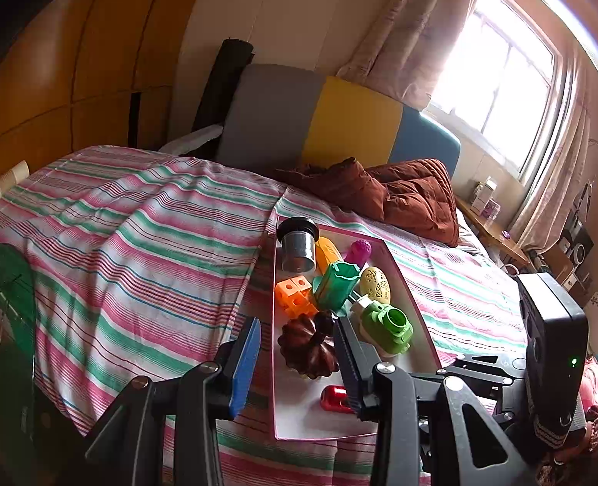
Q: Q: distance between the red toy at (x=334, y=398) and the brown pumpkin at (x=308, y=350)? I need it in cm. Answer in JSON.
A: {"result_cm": 4.9}
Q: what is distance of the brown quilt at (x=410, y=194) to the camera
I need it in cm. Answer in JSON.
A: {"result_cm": 58.5}
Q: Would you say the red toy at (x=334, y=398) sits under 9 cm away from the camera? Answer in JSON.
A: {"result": false}
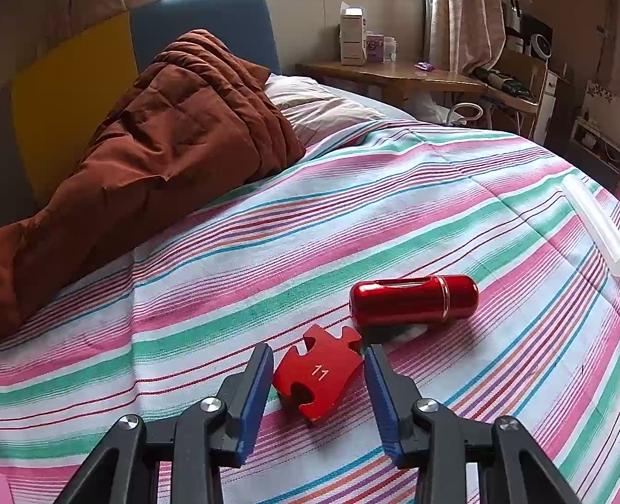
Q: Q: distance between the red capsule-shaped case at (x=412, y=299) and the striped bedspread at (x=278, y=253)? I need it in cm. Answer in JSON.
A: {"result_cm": 9.3}
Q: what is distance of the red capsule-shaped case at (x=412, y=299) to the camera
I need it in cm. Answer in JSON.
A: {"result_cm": 13.6}
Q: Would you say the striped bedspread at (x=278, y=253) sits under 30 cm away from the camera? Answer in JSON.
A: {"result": true}
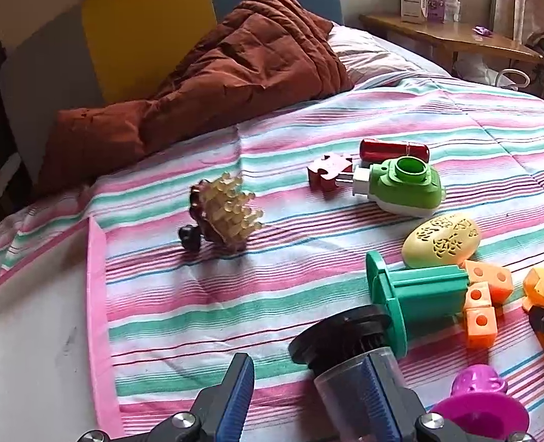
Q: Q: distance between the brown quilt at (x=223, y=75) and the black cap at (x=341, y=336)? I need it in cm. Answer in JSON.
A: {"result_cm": 38.4}
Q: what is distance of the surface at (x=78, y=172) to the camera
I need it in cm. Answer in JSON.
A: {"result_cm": 37.9}
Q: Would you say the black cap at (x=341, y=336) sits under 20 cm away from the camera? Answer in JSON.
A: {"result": true}
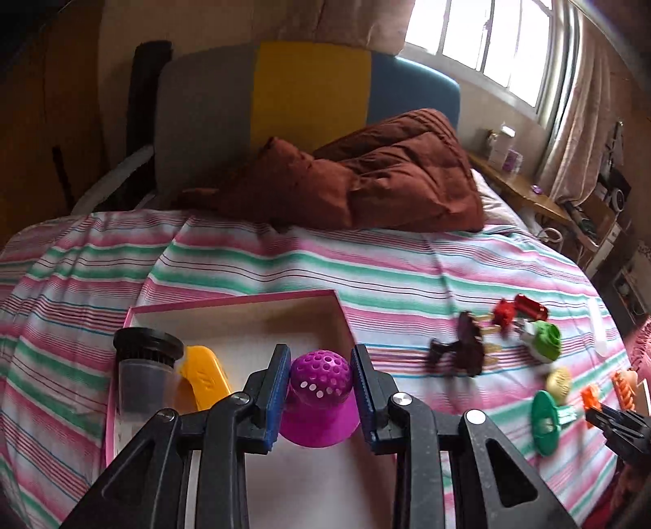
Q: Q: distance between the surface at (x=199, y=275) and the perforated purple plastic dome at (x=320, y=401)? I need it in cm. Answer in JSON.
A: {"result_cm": 20.4}
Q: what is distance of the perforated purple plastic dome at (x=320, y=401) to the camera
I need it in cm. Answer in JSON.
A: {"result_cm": 10.4}
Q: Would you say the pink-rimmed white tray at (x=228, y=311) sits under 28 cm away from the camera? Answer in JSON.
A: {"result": true}
